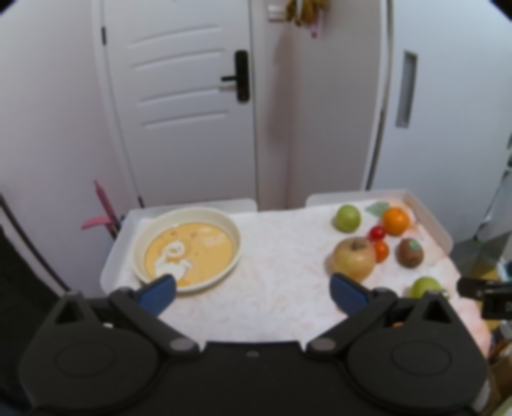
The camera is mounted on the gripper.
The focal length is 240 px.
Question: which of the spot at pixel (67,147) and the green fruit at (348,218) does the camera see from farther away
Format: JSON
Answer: {"answer": "spot at pixel (67,147)"}

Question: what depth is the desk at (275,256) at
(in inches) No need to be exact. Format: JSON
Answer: {"answer_in": 16}

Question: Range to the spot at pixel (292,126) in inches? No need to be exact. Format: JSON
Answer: {"answer_in": 46}

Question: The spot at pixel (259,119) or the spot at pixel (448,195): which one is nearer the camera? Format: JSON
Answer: {"answer": "spot at pixel (448,195)"}

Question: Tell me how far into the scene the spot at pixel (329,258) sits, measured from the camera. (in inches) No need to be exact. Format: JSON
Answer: {"answer_in": 16}

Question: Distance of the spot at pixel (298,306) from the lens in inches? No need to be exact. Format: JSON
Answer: {"answer_in": 13}

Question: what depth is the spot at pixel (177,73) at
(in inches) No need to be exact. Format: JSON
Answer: {"answer_in": 39}

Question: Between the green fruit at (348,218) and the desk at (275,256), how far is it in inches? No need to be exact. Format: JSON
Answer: {"answer_in": 6}

